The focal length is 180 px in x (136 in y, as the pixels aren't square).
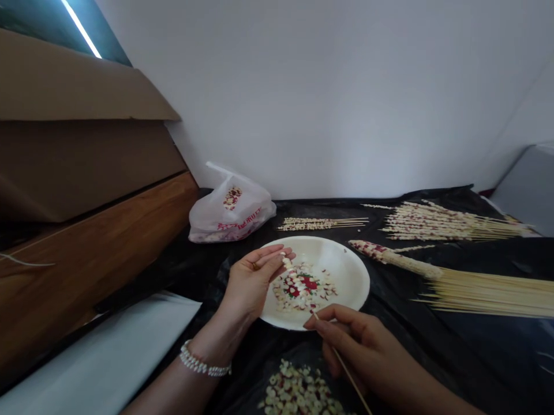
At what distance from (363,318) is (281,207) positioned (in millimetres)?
484

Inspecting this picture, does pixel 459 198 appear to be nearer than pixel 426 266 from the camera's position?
No

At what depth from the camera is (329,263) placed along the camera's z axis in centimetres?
38.1

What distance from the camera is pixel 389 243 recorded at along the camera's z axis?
0.416 meters

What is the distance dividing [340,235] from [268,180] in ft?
1.095

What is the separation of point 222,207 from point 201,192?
0.316 m

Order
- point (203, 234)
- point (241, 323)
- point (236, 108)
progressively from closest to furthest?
point (241, 323), point (203, 234), point (236, 108)

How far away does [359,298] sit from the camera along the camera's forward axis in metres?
0.253

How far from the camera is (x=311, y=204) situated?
2.074 feet

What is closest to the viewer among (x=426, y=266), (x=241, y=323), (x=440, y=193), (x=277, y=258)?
(x=241, y=323)

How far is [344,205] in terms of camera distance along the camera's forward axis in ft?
1.989

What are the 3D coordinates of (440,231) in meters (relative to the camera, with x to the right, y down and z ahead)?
(0.395, 0.076, 0.417)

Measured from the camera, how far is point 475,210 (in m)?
0.477

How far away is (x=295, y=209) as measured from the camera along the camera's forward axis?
2.004ft

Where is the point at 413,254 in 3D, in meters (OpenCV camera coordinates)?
(0.290, 0.133, 0.368)

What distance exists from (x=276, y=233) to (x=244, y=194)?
0.592 ft

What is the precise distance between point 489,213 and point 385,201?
0.813ft

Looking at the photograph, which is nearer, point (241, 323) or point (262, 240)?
point (241, 323)

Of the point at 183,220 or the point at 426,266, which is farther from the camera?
the point at 183,220

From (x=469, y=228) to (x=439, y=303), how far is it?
27.2 centimetres

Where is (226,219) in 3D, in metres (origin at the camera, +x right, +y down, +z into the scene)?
(-0.117, 0.037, 0.429)

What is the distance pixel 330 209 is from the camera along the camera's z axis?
1.917ft

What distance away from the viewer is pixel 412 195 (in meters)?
0.580
